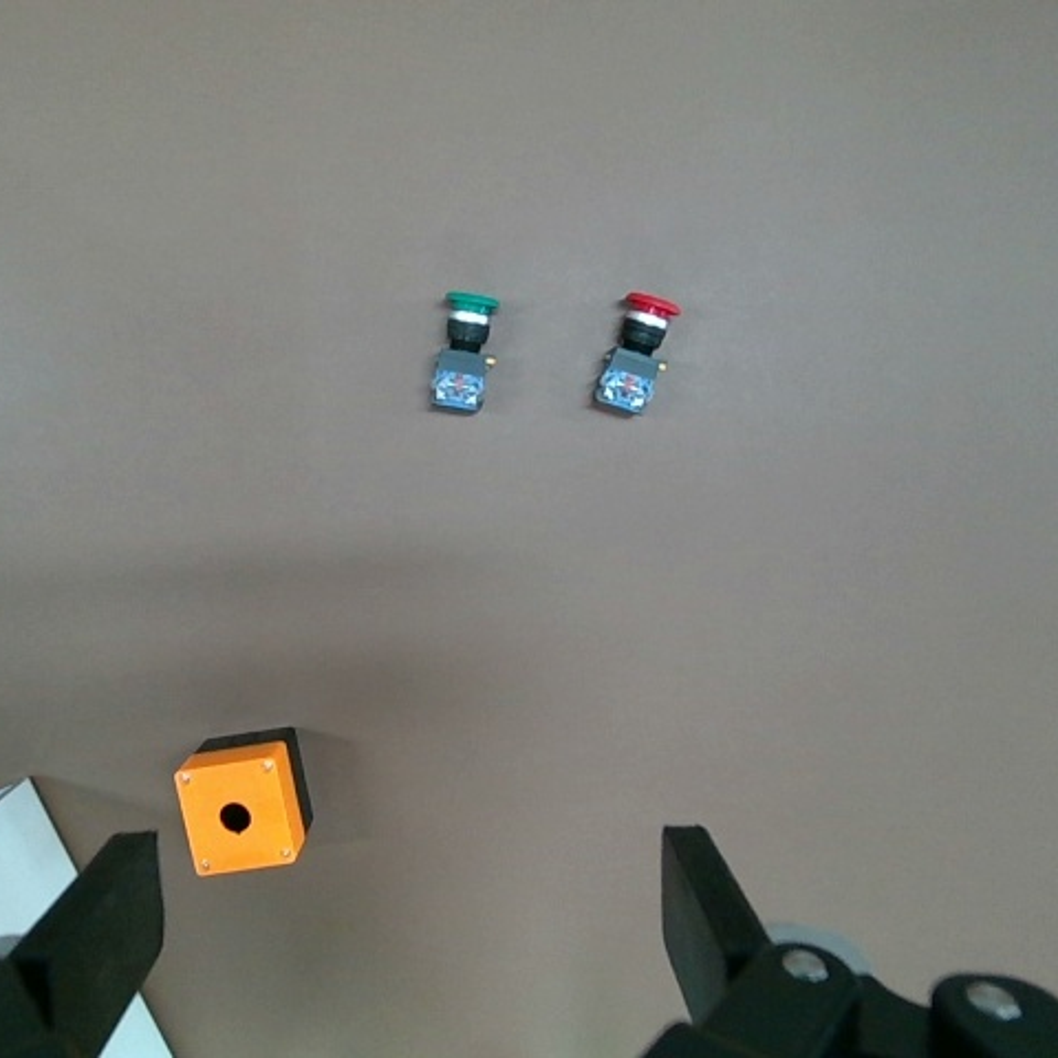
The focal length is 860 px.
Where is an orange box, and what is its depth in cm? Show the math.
Pixel: (245, 803)
Opposite edges: (181, 813), (307, 792)
Apparent size = √((307 − 181)² + (813 − 792)²) = 128 px
True size ≈ 8.7 cm
Depth = focal length × true size ÷ apparent size = 860 × 8.7 ÷ 128 = 58.5 cm
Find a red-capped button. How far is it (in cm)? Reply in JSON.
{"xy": [646, 303], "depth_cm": 56.7}
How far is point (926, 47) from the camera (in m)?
0.564
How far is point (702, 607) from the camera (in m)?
0.619
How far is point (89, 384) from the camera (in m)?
0.612
